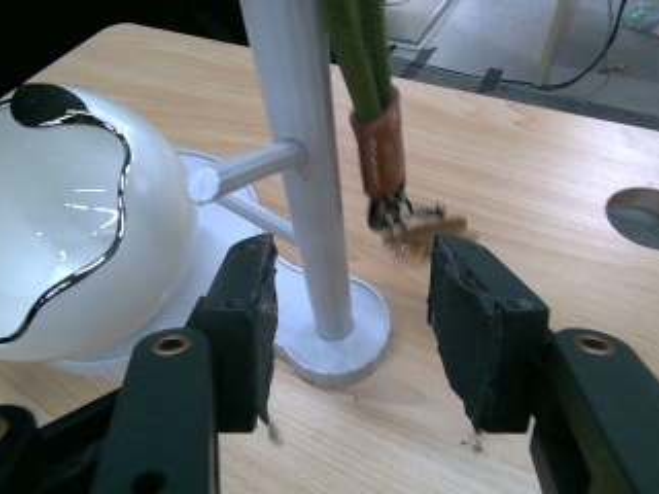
Less than 0.062 m from the camera: is that where the brown sleeve at (377, 151) is? True or false?
=> False.
What's the z-distance of pixel (334, 311) from the camera?
=> 0.207 m.
What's the z-distance of pixel (470, 299) from the camera?
=> 0.079 m.
i need the depth for pixel (509, 371)
=> 0.074 m.
